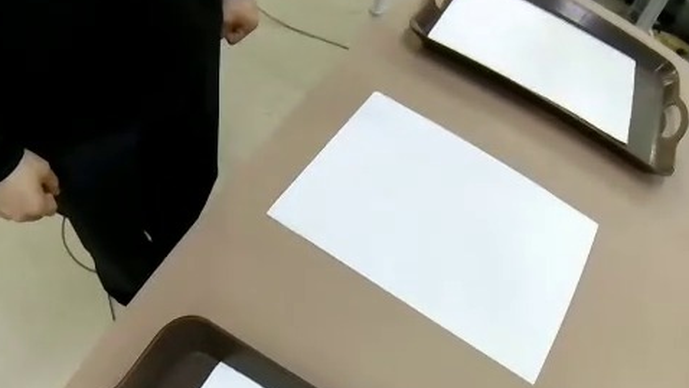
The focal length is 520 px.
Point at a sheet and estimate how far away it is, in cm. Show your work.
Position in the image: (417, 209)
Endpoints: (323, 150), (568, 306)
Size in the image = √((568 − 323)² + (306 − 150)²) = 290 px
Physical size ≈ 29.8 cm
Depth = focal length × physical size / size in the image = 520 × 29.8 / 290 = 53.4 cm
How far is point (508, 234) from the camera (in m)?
0.513
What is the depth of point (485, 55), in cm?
63.2
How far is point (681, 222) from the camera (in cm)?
55.9
